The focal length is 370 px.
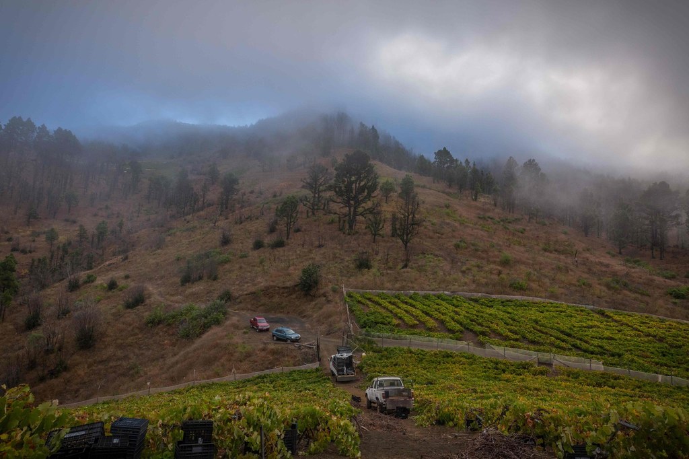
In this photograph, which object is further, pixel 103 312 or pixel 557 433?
pixel 103 312

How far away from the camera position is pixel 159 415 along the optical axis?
7164 mm

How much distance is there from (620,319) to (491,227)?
37731 mm

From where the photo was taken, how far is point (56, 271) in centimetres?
5778

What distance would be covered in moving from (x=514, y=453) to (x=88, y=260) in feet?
238

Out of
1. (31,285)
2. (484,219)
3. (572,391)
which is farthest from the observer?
(484,219)

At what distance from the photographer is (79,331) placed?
33.6 m

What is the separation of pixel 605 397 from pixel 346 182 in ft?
157

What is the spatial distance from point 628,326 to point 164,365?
3981cm

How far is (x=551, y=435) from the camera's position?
28.8ft

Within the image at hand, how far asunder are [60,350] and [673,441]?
41141mm

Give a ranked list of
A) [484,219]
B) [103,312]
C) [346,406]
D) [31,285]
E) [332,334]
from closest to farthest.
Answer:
1. [346,406]
2. [332,334]
3. [103,312]
4. [31,285]
5. [484,219]

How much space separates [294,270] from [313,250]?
22.6ft

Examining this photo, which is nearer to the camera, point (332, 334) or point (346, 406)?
point (346, 406)

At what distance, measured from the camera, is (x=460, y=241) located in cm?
5703

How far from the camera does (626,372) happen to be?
898 inches

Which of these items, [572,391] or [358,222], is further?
[358,222]

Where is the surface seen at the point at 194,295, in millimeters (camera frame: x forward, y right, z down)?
(43188, -17562, 7661)

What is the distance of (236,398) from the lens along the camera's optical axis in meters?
8.87

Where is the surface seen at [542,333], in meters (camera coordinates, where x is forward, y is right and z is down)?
(30.20, 16.18, 8.49)

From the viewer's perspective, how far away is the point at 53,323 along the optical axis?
35.3 meters

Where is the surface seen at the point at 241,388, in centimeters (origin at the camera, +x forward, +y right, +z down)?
(1995, -554, 859)

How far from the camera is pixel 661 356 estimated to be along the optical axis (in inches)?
1041
